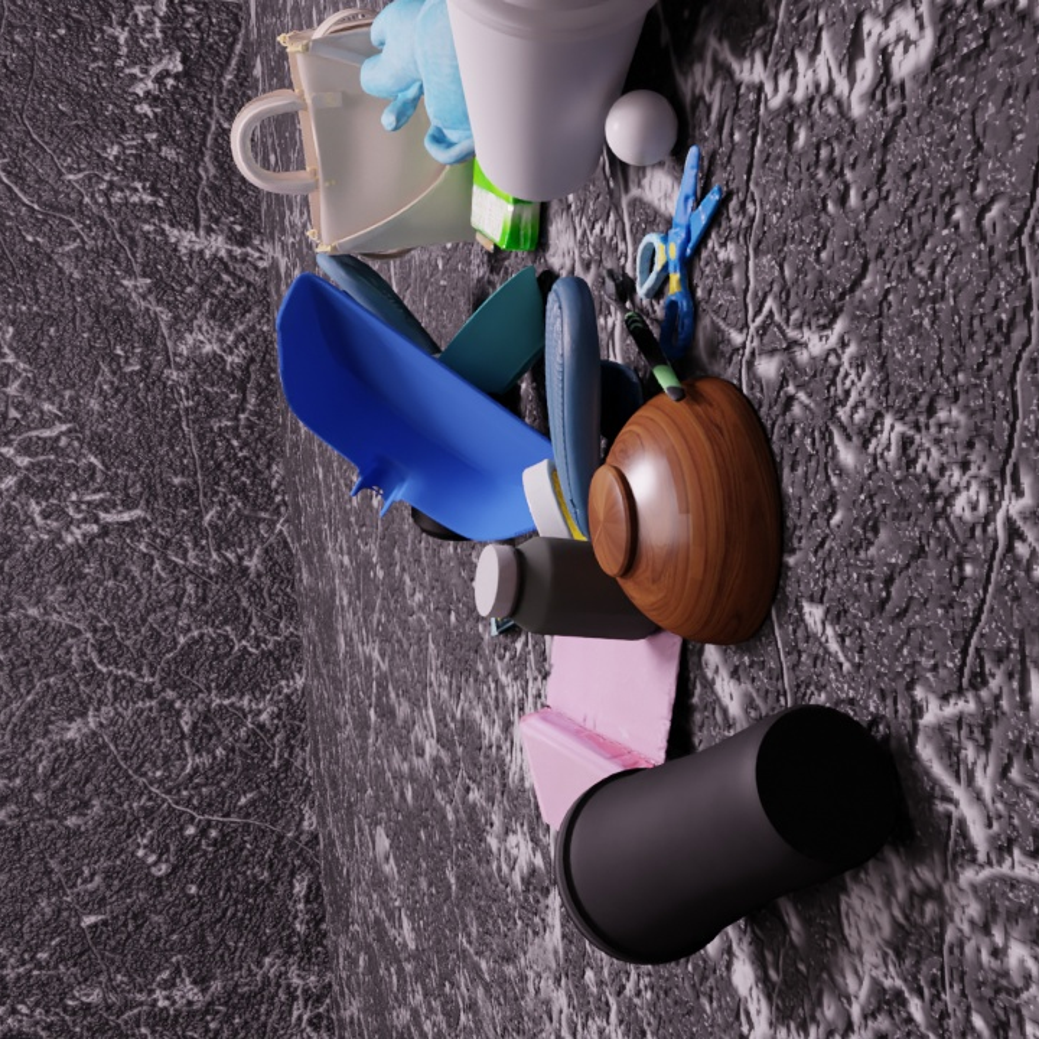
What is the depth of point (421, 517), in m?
1.081
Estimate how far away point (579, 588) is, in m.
0.775
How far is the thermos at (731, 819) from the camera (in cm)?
65.6
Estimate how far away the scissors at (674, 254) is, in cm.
73.9
